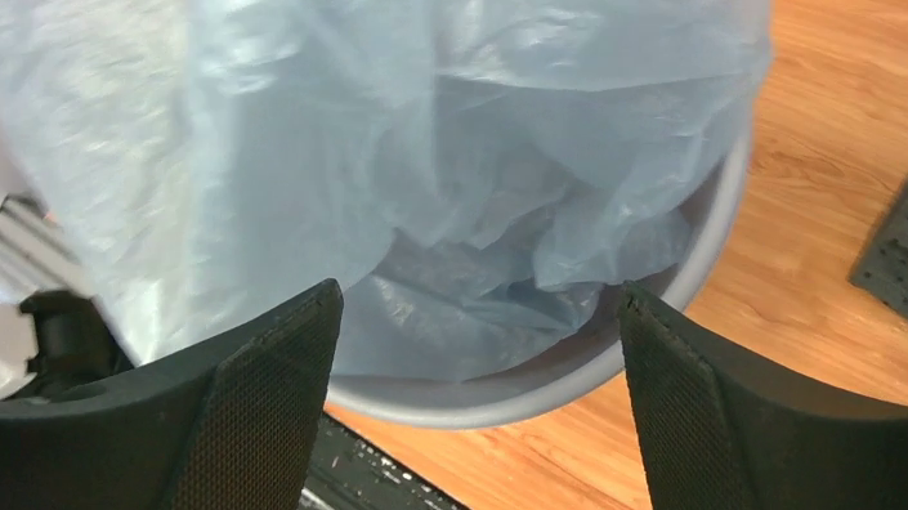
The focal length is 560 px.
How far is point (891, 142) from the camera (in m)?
0.428
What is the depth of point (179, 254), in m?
0.165
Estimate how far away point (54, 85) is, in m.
0.159
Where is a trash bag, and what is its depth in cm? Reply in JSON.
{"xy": [233, 144], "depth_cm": 15.1}
